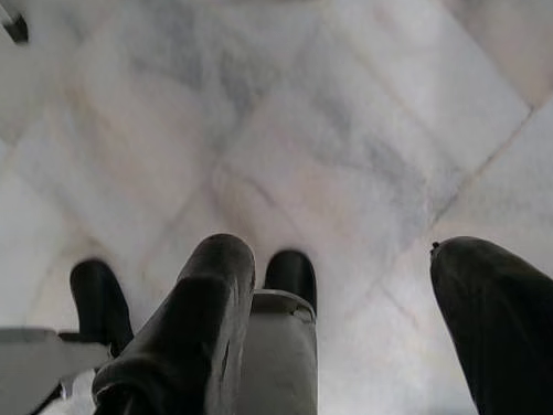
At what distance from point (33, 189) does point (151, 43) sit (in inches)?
10.96

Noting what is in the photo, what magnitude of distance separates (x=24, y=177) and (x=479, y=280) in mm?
722

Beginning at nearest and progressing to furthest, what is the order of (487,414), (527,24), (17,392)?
(487,414) < (17,392) < (527,24)

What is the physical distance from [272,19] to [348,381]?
512mm

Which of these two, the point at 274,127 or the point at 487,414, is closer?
the point at 487,414

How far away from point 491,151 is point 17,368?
59.4cm

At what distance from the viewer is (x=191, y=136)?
639 mm

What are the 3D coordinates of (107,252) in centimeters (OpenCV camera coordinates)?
(-24.7, 6.6, 65.5)

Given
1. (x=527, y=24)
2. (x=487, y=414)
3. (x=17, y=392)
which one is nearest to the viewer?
(x=487, y=414)

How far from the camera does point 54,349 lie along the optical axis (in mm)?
458

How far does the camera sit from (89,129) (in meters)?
0.657

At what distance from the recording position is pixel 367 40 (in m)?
0.610

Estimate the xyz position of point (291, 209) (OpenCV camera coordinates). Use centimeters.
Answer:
(2.2, 0.3, 62.4)

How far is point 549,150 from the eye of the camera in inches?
23.11

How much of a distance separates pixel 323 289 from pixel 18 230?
1.524ft

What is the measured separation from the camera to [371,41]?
0.609 metres

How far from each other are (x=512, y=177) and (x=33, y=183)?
0.678 metres

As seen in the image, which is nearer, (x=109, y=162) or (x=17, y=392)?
(x=17, y=392)

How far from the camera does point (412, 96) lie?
604 mm

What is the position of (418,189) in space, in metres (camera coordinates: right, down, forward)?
(0.191, -0.024, 0.605)

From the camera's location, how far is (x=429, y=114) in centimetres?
60.2

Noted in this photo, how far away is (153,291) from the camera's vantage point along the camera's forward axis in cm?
64.8

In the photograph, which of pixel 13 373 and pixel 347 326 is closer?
pixel 13 373
